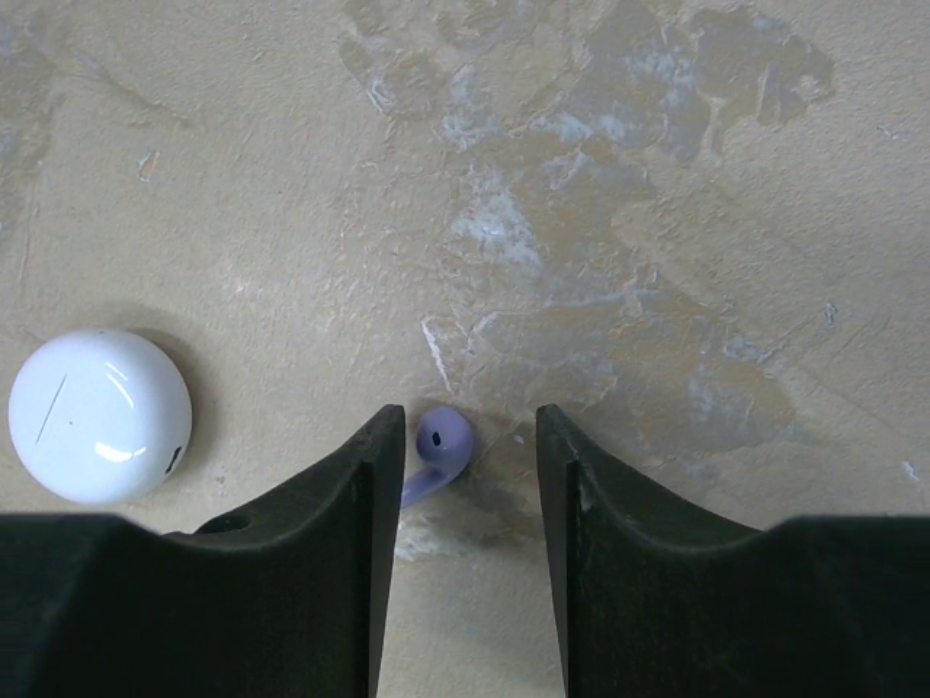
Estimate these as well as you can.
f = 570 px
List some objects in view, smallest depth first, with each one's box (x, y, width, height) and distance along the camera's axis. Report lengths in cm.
white round plastic object: [9, 329, 183, 176]; 15.0 cm
purple spoon: [401, 406, 73, 102]; 15.1 cm

